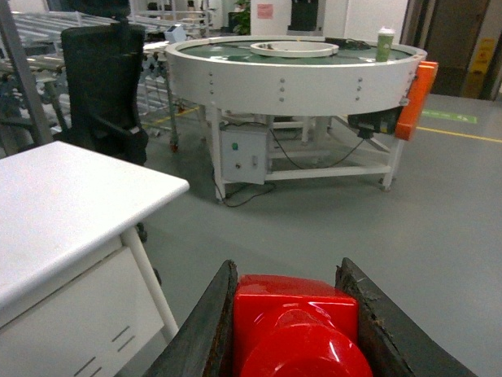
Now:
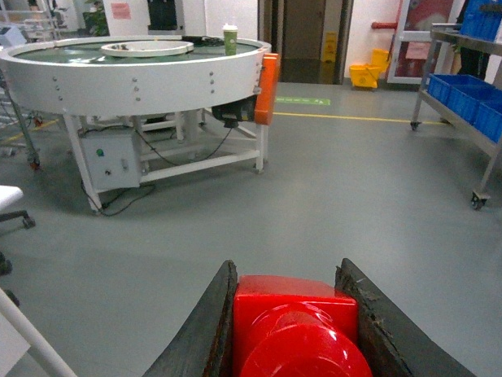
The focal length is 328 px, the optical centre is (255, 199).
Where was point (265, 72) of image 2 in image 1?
[417, 83]
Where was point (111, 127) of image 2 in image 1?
[249, 123]
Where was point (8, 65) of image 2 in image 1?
[175, 59]
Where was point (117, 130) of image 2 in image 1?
[254, 127]
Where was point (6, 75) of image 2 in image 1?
[172, 67]
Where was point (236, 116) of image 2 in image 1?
[374, 127]
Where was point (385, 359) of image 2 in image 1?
on the gripper
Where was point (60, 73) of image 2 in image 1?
[216, 69]
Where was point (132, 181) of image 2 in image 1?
[258, 178]
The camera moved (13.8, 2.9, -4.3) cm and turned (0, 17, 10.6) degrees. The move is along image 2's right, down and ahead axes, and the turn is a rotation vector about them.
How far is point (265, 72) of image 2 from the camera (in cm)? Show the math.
Same point in image 1: (417, 83)
Lens distortion: small
Without the rotation = (417, 83) rotated by (0, -17, -10.6) degrees = (288, 76)
Shift in x = 288 - 265 = 23 px
Pixels from centre = 288 - 255 = 33 px
Depth = (focal length * move right - pixels from centre * move ahead) / shift = (328 * 13.8 - 33 * (-4.3)) / 23 = (4526.4 - (-141.9)) / 23 = 4668.3 / 23 = 203.0 cm
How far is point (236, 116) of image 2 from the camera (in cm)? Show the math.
Same point in image 1: (374, 127)
Lens distortion: small
Without the rotation = (374, 127) rotated by (0, -17, -10.6) degrees = (258, 120)
Shift in x = 258 - 236 = 22 px
Pixels from centre = 258 - 255 = 3 px
Depth = (focal length * move right - pixels from centre * move ahead) / shift = (328 * 13.8 - 3 * (-4.3)) / 22 = (4526.4 - (-12.9)) / 22 = 4539.3 / 22 = 206.3 cm
